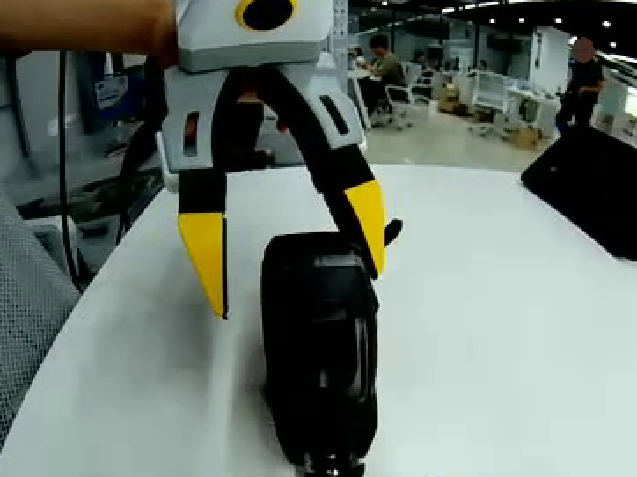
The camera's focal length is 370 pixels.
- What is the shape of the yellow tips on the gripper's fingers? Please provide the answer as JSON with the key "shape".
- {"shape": "tapered, narrowing to a point"}
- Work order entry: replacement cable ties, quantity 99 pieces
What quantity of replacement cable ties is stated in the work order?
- 99 pieces
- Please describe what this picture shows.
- A two-fingered gripper with yellow tips is positioned over a glossy black object on a white table, with an office containing desks, chairs and people in the background.
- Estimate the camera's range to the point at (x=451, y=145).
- 337.5 cm
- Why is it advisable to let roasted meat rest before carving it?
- Resting helps the meat retain its juices when it is carved.
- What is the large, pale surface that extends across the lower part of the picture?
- It is a white tabletop.
